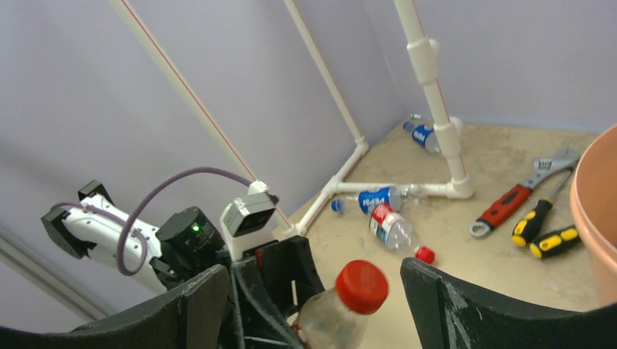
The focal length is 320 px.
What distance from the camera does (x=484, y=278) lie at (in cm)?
43.5

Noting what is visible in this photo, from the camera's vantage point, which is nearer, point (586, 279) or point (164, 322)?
point (164, 322)

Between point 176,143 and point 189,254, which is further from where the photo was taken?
point 176,143

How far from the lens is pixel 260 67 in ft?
2.437

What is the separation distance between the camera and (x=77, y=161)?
0.614 metres

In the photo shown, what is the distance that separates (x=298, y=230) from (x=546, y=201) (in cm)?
43.5

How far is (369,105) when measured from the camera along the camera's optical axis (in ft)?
2.884

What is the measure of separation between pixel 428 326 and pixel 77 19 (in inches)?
29.12

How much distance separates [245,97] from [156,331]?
71.3 cm

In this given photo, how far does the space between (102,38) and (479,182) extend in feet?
2.444

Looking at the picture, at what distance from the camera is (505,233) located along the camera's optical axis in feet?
1.525

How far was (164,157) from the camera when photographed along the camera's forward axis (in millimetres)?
695

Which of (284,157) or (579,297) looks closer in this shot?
(579,297)

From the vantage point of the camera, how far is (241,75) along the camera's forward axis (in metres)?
0.725

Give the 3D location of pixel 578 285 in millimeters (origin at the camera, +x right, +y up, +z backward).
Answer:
(321, -130, -379)

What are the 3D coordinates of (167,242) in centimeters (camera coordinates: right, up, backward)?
(-16.0, -6.9, -34.3)

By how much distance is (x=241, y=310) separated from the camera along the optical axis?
11.99 inches

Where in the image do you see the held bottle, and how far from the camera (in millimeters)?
[361, 286], 249 millimeters
